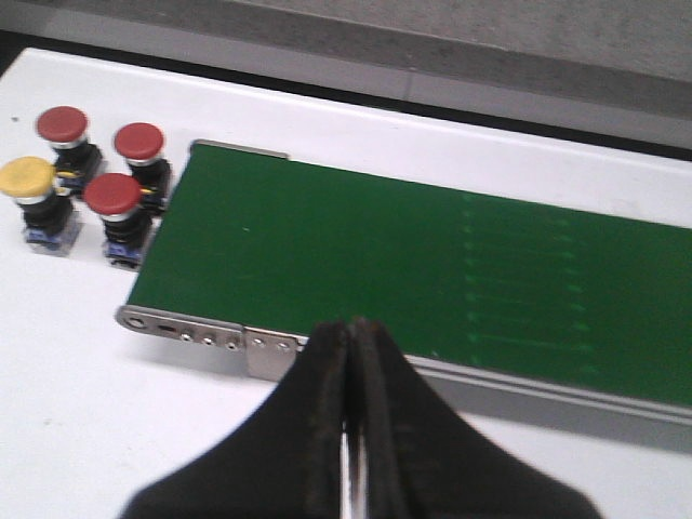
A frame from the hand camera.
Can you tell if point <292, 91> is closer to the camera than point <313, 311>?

No.

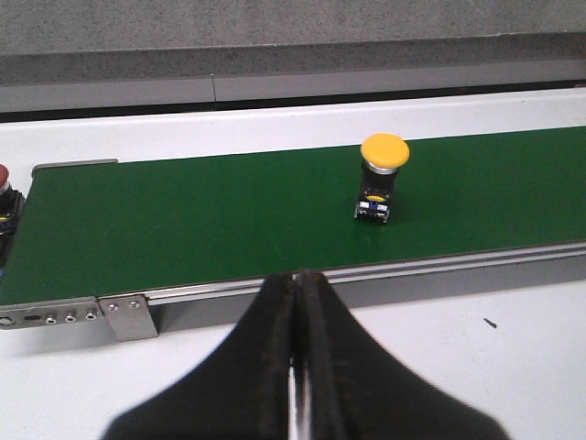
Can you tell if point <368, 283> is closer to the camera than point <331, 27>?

Yes.

